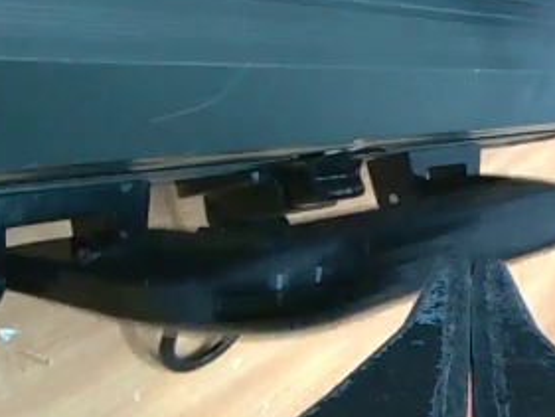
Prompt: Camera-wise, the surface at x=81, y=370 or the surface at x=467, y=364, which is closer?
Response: the surface at x=467, y=364

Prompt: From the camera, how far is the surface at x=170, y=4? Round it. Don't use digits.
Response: twelve centimetres

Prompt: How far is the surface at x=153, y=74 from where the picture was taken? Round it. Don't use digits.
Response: twelve centimetres

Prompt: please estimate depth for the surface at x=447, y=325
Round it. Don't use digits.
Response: eleven centimetres

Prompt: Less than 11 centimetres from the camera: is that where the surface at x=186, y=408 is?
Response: no

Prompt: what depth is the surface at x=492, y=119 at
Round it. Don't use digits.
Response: eighteen centimetres

